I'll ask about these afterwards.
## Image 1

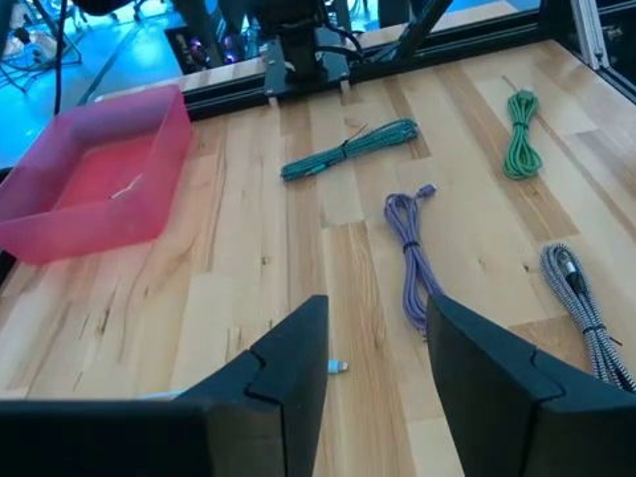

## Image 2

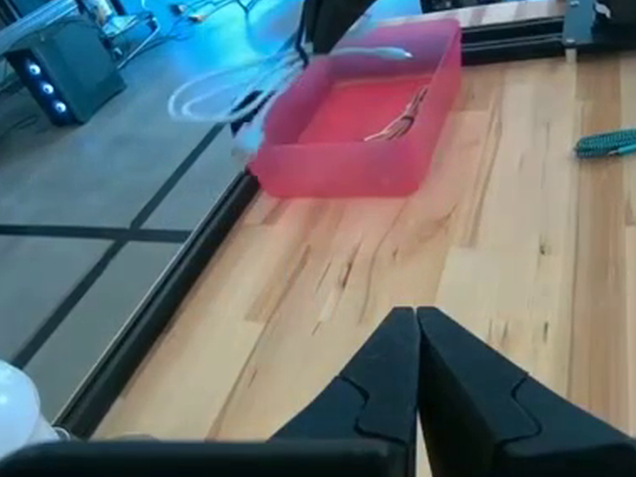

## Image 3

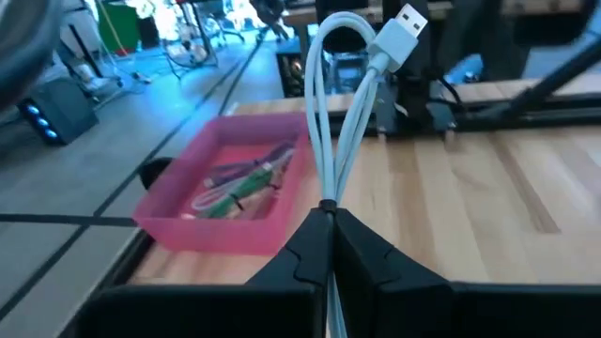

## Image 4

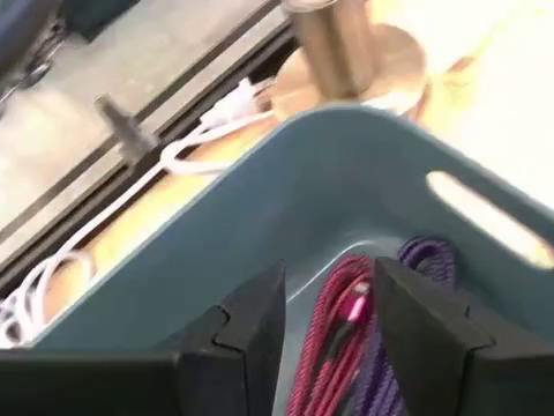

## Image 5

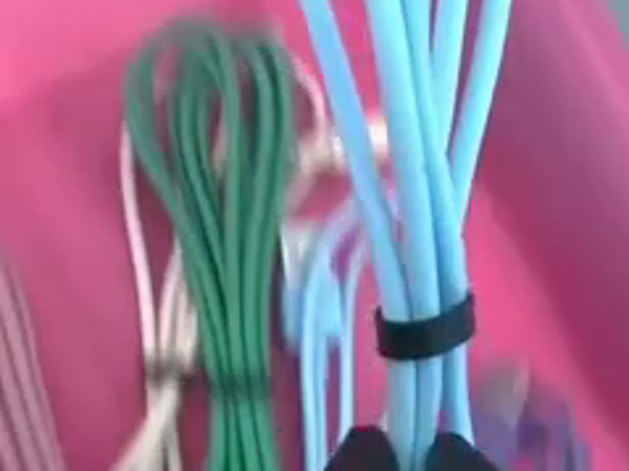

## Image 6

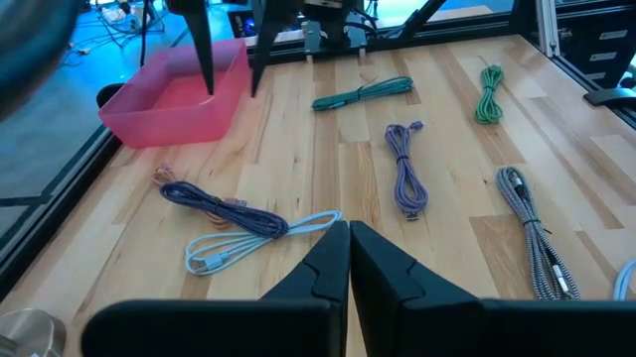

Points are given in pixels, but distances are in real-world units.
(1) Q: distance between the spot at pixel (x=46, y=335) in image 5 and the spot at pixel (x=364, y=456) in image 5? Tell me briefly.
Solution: Close to 12.4 cm.
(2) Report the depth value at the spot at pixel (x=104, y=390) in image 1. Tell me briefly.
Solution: The depth is 35.7 cm.
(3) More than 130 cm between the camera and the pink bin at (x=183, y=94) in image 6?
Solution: No
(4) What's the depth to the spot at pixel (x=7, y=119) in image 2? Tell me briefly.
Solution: Its depth is about 382.5 cm.
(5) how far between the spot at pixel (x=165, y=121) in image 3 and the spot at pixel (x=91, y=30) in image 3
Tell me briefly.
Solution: Just about 230.7 cm.
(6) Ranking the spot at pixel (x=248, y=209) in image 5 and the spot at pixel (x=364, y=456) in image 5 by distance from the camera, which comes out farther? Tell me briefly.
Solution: Looks like the spot at pixel (x=248, y=209) in image 5.
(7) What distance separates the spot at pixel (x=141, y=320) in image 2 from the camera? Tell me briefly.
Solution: 48.1 cm or so.
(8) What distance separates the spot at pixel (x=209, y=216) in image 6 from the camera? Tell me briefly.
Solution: Looks like 37.6 cm.
